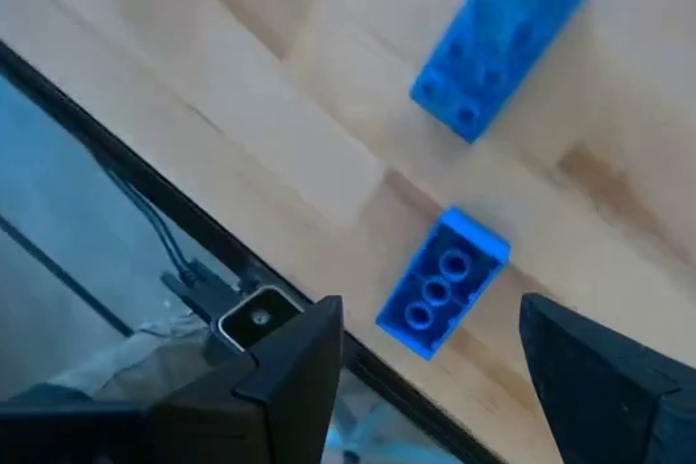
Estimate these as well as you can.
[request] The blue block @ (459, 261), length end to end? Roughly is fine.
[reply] 66 millimeters
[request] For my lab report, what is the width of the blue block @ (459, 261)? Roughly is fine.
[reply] 32 millimeters
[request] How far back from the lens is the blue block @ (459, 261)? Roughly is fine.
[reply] 185 millimeters
